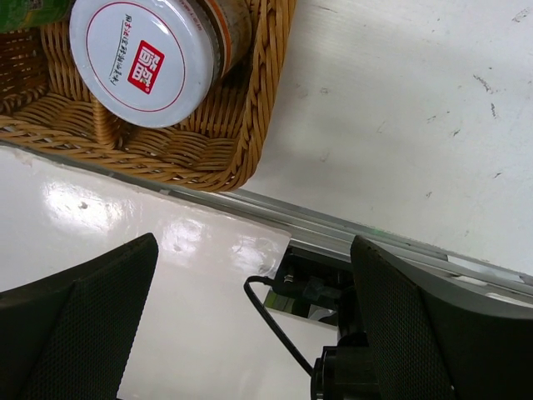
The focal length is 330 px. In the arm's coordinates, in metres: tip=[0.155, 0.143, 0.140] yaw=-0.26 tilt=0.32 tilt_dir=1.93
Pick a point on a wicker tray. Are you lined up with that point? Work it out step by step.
Wicker tray: pixel (210, 153)
Going straight down, the gripper lands at: (291, 127)
Gap right in the picture ≈ -0.055 m
Gap up in the picture ≈ -0.011 m
Picture right, in the arm's axes = (cos(yaw), sin(yaw)) = (cos(-0.26), sin(-0.26)) = (0.966, -0.257)
Picture up, in the arm's axes = (-sin(yaw), cos(yaw)) = (0.257, 0.966)
Move = gap right * picture right + gap up * picture up = -0.055 * (0.966, -0.257) + (-0.011) * (0.257, 0.966) = (-0.056, 0.004) m
Goal = tip + move = (0.155, 0.143) + (-0.056, 0.004) = (0.099, 0.147) m
Length of the move = sqrt((-0.056)^2 + 0.004^2) = 0.056 m
Lined up (within 0.02 m)? 0.056 >= 0.02, so no
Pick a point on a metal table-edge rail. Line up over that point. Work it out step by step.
Metal table-edge rail: pixel (317, 232)
Going straight down, the gripper lands at: (291, 127)
Gap right in the picture ≈ 0.031 m
Gap up in the picture ≈ -0.106 m
Picture right, in the arm's axes = (cos(yaw), sin(yaw)) = (cos(-0.26), sin(-0.26)) = (0.966, -0.257)
Picture up, in the arm's axes = (-sin(yaw), cos(yaw)) = (0.257, 0.966)
Move = gap right * picture right + gap up * picture up = 0.031 * (0.966, -0.257) + (-0.106) * (0.257, 0.966) = (0.003, -0.110) m
Goal = tip + move = (0.155, 0.143) + (0.003, -0.110) = (0.158, 0.033) m
Length of the move = sqrt(0.003^2 + (-0.110)^2) = 0.110 m
Lined up before moving (within 0.02 m)? 0.110 >= 0.02, so no
